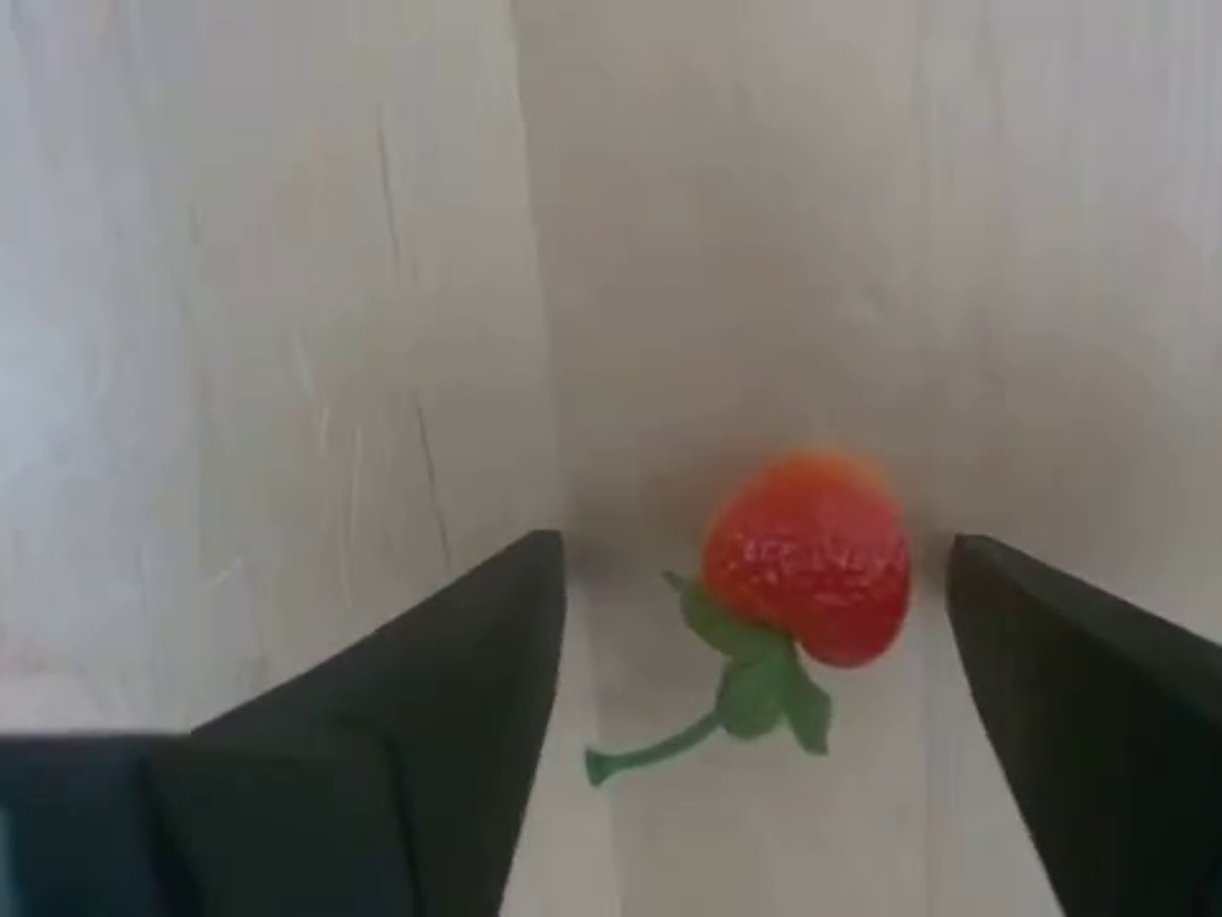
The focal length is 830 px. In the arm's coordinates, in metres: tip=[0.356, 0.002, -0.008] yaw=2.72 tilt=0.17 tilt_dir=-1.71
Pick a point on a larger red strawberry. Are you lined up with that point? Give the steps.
Larger red strawberry: pixel (800, 587)
Spot straight below the gripper: (759, 599)
Gap right in the image ≈ 0.004 m
Gap up in the image ≈ 0.006 m
Image right, in the arm's axes = (cos(yaw), sin(yaw)) = (cos(2.72), sin(2.72)) = (-0.912, 0.409)
Image up, in the arm's axes = (-sin(yaw), cos(yaw)) = (-0.409, -0.912)
Move = gap right · image right + gap up · image up = 0.004 · (-0.912, 0.409) + 0.006 · (-0.409, -0.912) = (-0.006, -0.004) m
Target = tip + move = (0.356, 0.002) + (-0.006, -0.004) = (0.350, -0.002) m
Length of the move = √((-0.006)² + (-0.004)²) = 0.007 m
Lined up (within 0.02 m)? 0.007 < 0.02, so yes
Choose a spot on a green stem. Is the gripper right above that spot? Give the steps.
Green stem: pixel (604, 765)
Spot straight below the gripper: (759, 599)
Gap right in the image ≈ -0.021 m
Gap up in the image ≈ -0.028 m
Image right, in the arm's axes = (cos(yaw), sin(yaw)) = (cos(2.72), sin(2.72)) = (-0.912, 0.409)
Image up, in the arm's axes = (-sin(yaw), cos(yaw)) = (-0.409, -0.912)
Move = gap right · image right + gap up · image up = -0.021 · (-0.912, 0.409) + (-0.028) · (-0.409, -0.912) = (0.031, 0.017) m
Target = tip + move = (0.356, 0.002) + (0.031, 0.017) = (0.387, 0.019) m
Length of the move = √(0.031² + 0.017²) = 0.035 m
Lined up (within 0.02 m)? 0.035 ≥ 0.02, so no
